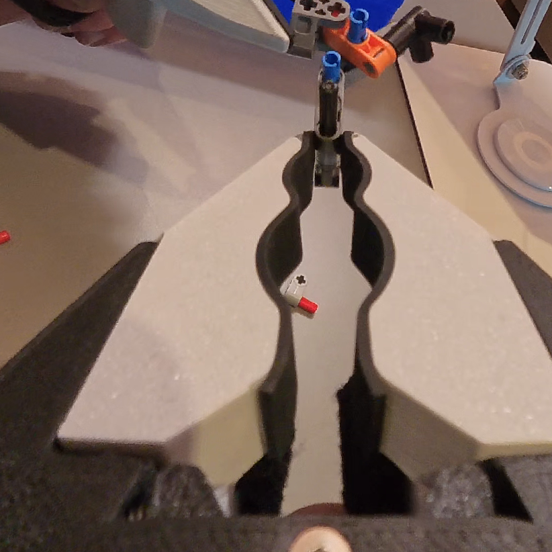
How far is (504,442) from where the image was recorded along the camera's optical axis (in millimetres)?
65

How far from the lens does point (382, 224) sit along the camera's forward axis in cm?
9.7

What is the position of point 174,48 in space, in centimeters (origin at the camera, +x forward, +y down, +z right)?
(32.8, -14.5, -6.1)

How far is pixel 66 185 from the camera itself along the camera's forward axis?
0.885 feet

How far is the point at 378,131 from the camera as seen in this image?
0.34 meters

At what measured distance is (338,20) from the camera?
0.446 ft

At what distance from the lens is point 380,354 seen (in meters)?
0.08

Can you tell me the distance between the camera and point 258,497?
229mm

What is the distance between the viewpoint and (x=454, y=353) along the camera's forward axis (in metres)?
0.07

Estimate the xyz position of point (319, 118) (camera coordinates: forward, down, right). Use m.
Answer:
(0.137, -0.042, 0.012)

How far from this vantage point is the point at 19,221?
25.7 cm
